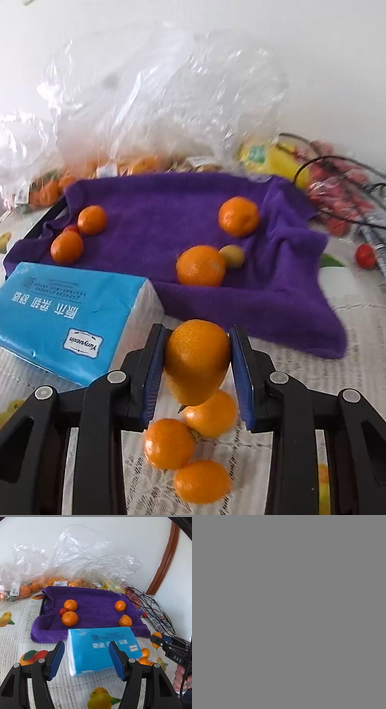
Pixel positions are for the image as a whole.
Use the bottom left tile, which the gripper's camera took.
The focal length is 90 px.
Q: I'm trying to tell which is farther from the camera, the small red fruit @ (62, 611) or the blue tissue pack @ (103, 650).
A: The small red fruit is further.
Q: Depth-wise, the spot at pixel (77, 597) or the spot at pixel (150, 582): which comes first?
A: the spot at pixel (77, 597)
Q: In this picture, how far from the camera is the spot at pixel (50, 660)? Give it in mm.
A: The camera is 68 mm from the spot at pixel (50, 660).
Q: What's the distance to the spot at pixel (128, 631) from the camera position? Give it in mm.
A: Close to 205 mm.
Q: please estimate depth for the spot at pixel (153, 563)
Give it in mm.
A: Approximately 482 mm.
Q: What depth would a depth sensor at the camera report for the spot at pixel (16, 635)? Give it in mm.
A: Close to 162 mm.
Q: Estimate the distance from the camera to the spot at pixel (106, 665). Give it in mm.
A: 136 mm, roughly.
